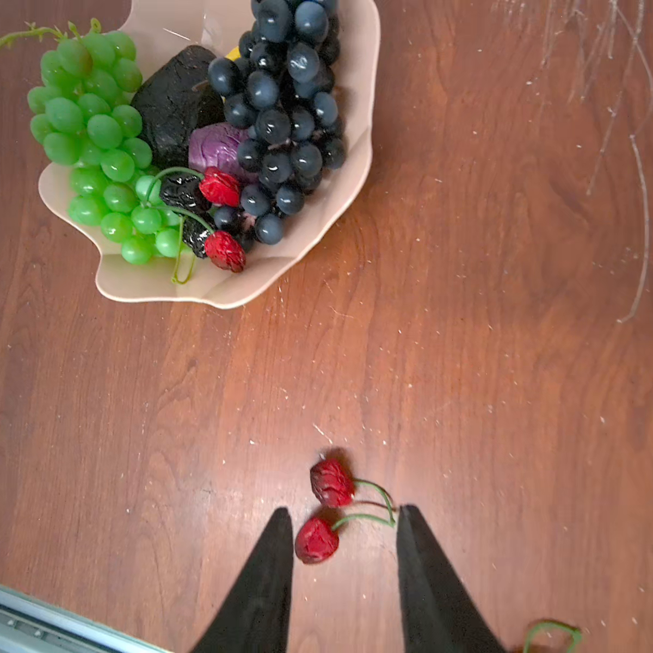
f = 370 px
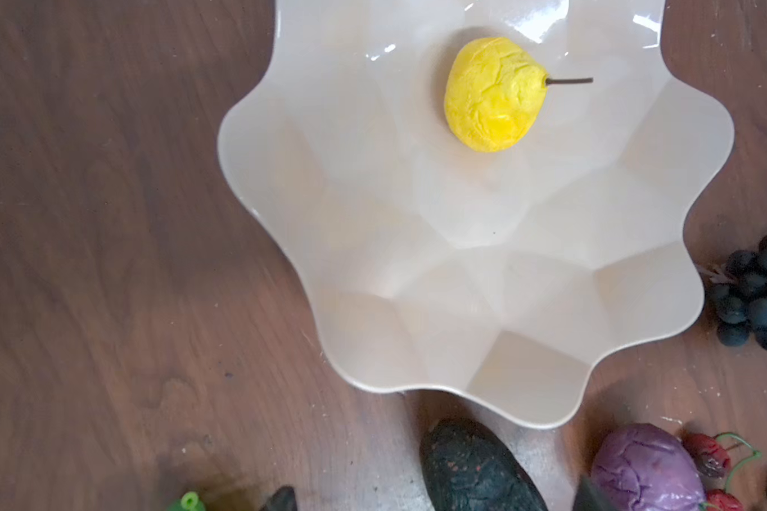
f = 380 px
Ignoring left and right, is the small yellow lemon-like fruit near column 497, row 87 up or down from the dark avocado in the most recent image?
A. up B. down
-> A.
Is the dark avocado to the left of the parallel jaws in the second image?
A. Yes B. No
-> B.
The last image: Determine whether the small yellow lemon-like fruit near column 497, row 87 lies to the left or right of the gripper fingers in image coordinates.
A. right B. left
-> A.
